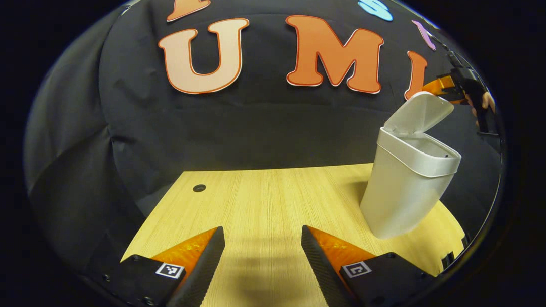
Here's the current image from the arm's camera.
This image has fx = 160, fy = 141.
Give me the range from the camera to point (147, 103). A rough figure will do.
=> 17 inches.
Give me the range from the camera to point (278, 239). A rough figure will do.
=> 14 inches.
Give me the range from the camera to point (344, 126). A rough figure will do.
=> 22 inches.
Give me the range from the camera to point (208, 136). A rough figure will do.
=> 21 inches.
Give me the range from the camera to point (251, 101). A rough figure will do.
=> 19 inches.
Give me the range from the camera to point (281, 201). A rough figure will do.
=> 19 inches.
